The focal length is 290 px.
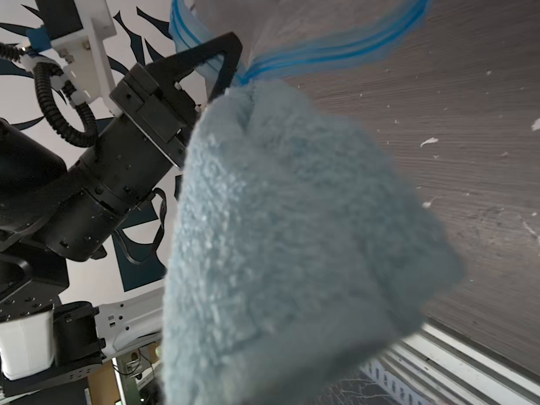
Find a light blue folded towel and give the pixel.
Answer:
(280, 251)

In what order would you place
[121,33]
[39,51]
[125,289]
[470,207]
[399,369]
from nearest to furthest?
[39,51] → [470,207] → [399,369] → [121,33] → [125,289]

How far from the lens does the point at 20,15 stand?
1.662 ft

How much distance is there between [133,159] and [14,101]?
580mm

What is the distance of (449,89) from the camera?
29.7 cm

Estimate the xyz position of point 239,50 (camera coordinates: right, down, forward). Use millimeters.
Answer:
(-26, -111, 229)

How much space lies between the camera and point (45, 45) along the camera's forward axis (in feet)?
0.587

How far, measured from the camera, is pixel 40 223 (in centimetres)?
16.5

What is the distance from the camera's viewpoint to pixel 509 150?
0.277 m

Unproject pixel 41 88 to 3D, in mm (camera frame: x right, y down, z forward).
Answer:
(-154, -73, 171)

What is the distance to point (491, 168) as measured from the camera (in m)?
0.289

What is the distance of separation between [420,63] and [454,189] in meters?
0.114

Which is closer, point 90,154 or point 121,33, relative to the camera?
point 90,154

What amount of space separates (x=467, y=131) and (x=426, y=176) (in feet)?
0.174

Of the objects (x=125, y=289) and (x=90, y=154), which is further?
(x=125, y=289)

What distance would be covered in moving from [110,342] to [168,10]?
692mm

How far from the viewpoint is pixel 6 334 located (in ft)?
0.755

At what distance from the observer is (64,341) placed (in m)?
0.367
